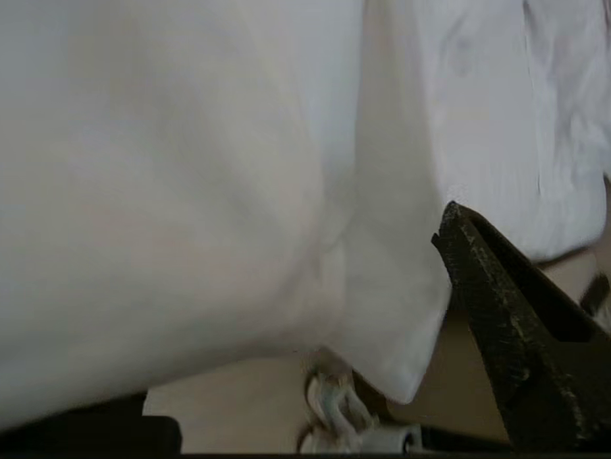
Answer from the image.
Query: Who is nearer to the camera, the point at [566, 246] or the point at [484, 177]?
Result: the point at [484, 177]
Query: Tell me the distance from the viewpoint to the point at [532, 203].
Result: around 71.8 centimeters
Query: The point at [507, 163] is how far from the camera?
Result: around 65.1 centimeters
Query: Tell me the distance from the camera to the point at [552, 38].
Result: around 67.3 centimeters
